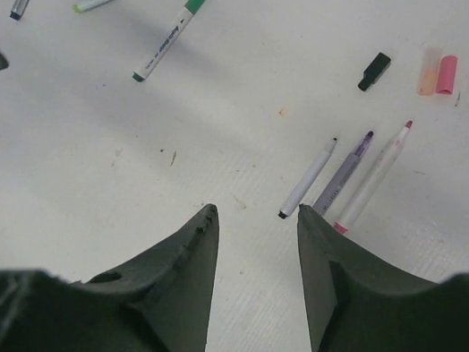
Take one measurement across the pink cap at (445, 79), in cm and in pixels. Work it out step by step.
Actual size ≈ 3.2 cm
Opposite edges: (443, 93), (449, 56)
Apparent size = sqrt((449 - 443)^2 + (93 - 56)^2) = 37 px
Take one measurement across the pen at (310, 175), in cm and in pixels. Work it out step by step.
Actual size ≈ 8.5 cm
Opposite edges: (281, 218), (336, 139)
Apparent size = sqrt((336 - 281)^2 + (218 - 139)^2) = 96 px
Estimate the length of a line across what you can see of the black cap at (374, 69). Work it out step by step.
Actual size ≈ 3.4 cm
Opposite edges: (360, 88), (386, 56)
Apparent size = sqrt((386 - 360)^2 + (88 - 56)^2) = 41 px
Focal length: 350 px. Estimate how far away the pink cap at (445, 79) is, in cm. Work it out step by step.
Distance = focal length * actual size / apparent size = 350 * 3.2 / 37 = 30.3 cm
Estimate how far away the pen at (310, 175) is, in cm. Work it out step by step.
Distance = focal length * actual size / apparent size = 350 * 8.5 / 96 = 31.0 cm
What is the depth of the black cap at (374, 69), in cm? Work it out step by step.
Distance = focal length * actual size / apparent size = 350 * 3.4 / 41 = 29.0 cm
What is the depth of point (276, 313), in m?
0.306
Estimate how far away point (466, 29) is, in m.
0.293
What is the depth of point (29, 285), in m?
0.034
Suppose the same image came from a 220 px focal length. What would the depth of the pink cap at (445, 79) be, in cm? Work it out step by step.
Distance = focal length * actual size / apparent size = 220 * 3.2 / 37 = 19.0 cm
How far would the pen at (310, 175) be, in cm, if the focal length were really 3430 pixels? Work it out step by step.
Distance = focal length * actual size / apparent size = 3430 * 8.5 / 96 = 303.7 cm
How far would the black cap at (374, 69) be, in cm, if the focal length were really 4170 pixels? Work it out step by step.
Distance = focal length * actual size / apparent size = 4170 * 3.4 / 41 = 345.8 cm
